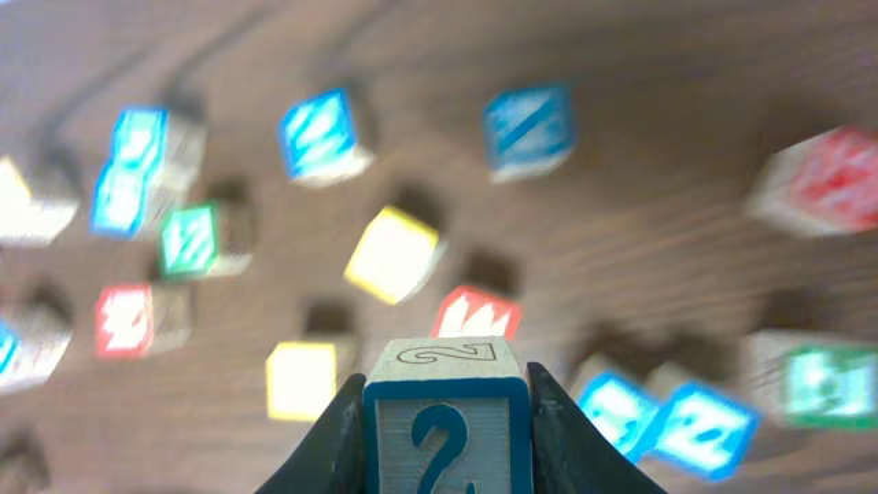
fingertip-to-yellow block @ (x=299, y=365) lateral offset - 0.06 m to the left.
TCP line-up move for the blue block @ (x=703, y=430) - 0.11 m to the right and 0.07 m down.
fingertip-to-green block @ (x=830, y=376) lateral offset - 0.15 m to the right.
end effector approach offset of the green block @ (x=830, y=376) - 0.06 m.
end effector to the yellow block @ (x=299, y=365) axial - 0.09 m.
